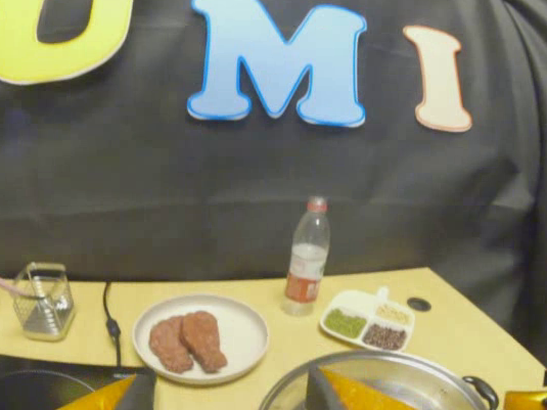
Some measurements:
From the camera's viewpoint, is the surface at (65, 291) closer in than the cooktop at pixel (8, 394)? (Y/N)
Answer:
N
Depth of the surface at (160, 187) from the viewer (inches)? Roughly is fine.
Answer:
22 in
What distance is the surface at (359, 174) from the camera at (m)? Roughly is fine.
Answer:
0.67 m
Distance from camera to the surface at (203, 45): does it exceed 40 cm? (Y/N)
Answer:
Y
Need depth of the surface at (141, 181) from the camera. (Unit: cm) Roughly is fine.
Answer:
56 cm
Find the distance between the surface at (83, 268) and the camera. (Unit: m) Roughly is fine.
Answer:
0.57 m
